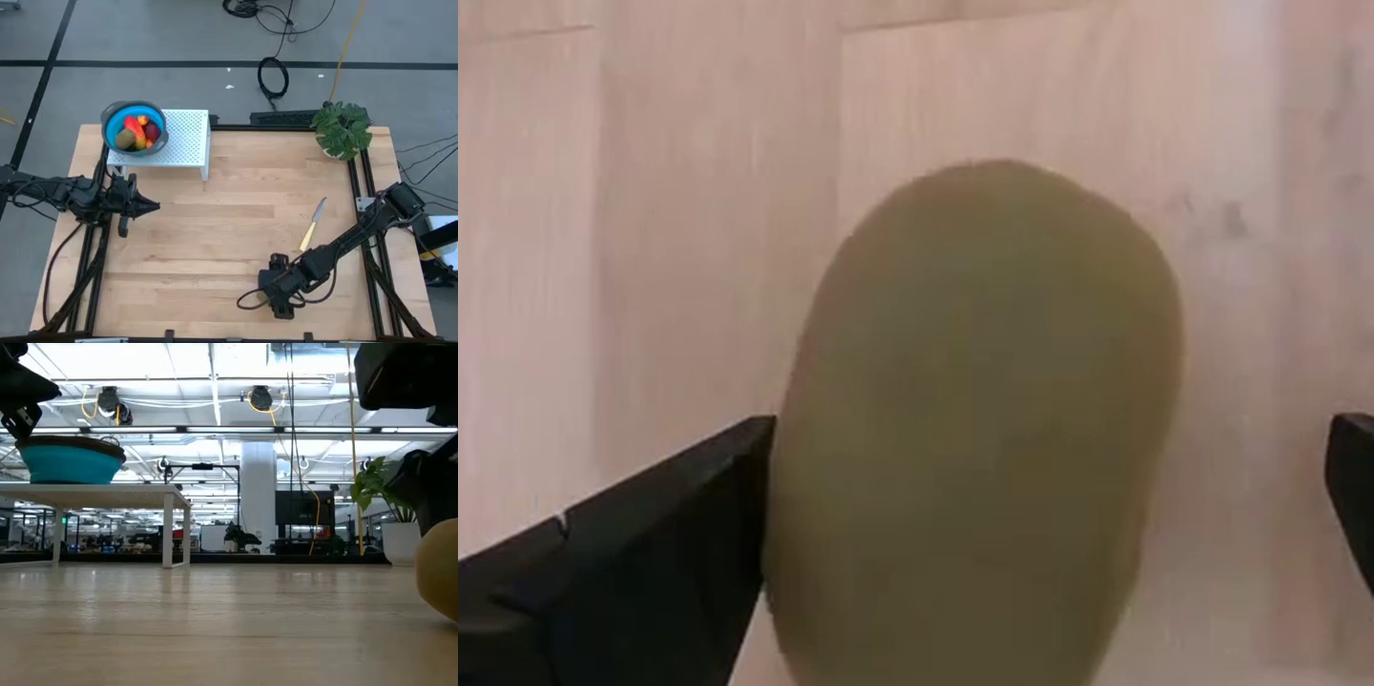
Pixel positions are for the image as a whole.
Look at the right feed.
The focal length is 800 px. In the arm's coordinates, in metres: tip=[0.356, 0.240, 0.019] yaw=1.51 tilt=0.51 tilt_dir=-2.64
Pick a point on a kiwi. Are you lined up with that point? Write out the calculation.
Kiwi: pixel (973, 450)
Where the gripper would land: (1052, 447)
Gap right in the image ≈ -0.004 m
Gap up in the image ≈ 0.002 m
Image right, in the arm's axes = (cos(yaw), sin(yaw)) = (cos(1.51), sin(1.51)) = (0.061, 0.998)
Image up, in the arm's axes = (-sin(yaw), cos(yaw)) = (-0.998, 0.061)
Move = gap right × image right + gap up × image up = -0.004 × (0.061, 0.998) + 0.002 × (-0.998, 0.061) = (-0.002, -0.004) m
Goal = tip + move = (0.356, 0.240) + (-0.002, -0.004) = (0.354, 0.236) m
Length of the move = √((-0.002)² + (-0.004)²) = 0.004 m
Lined up (within 0.02 m)? 0.004 < 0.02, so yes
